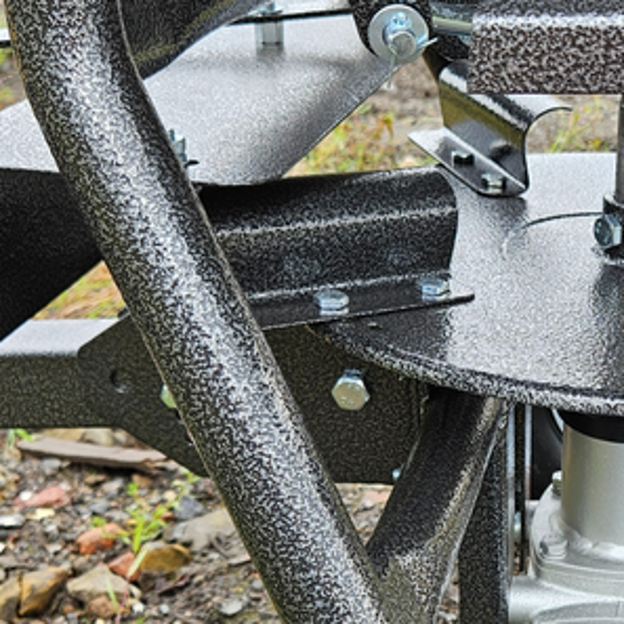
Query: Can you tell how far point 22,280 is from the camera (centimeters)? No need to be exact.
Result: Depth: 95 centimeters.
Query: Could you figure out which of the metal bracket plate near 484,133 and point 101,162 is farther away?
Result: The metal bracket plate near 484,133, it's more distant.
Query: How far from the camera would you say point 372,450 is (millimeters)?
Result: Maybe 1072 millimeters.
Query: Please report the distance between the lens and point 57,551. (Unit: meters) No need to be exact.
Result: The depth is 1.49 meters.
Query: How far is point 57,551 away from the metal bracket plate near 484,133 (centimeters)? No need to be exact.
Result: The distance is about 56 centimeters.
